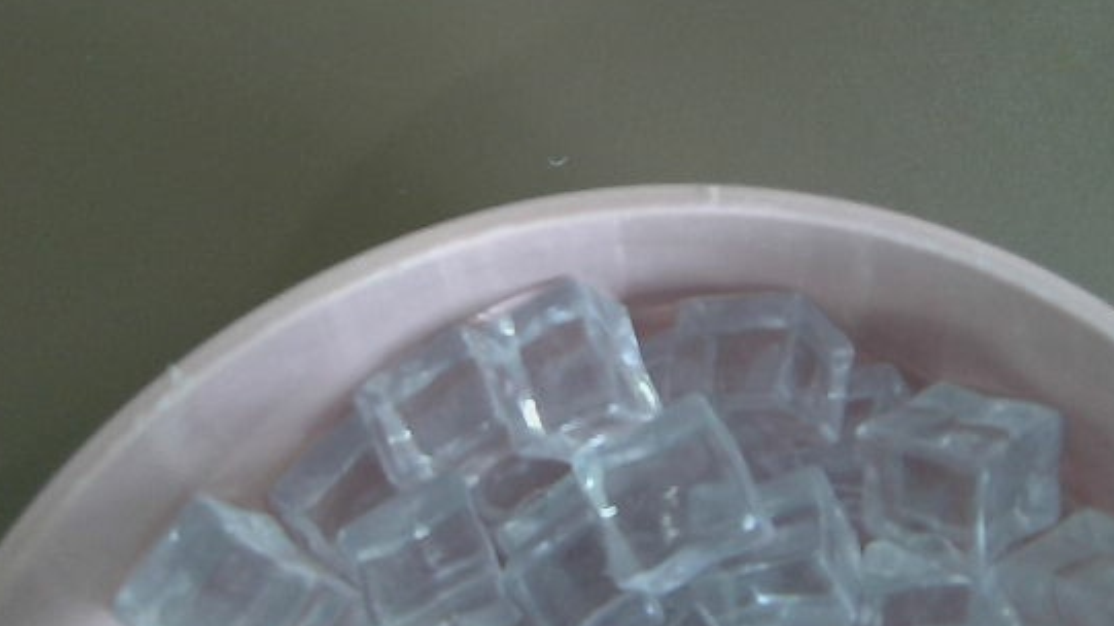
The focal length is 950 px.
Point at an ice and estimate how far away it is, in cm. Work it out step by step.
Position in the image: (960, 466)
Opposite edges: (943, 539), (975, 394)
Size in the image = sqrt((975 - 943)^2 + (539 - 394)^2) = 148 px
Real size: about 2.5 cm
Distance from the camera = focal length * real size / size in the image = 950 * 2.5 / 148 = 16.0 cm
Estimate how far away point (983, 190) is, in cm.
22.4
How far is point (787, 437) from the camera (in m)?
0.162
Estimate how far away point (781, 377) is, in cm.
16.2
